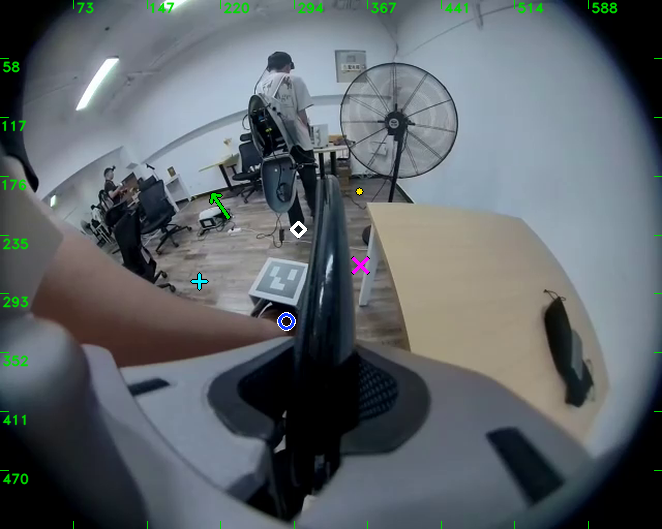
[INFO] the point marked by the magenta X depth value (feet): 5
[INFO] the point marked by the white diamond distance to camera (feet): 6
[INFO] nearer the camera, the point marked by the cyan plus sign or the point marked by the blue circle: point marked by the blue circle
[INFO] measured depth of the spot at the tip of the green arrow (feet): 10
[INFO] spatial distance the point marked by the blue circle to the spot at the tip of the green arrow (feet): 14
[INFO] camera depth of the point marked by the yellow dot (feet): 8
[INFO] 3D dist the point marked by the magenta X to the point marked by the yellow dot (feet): 5
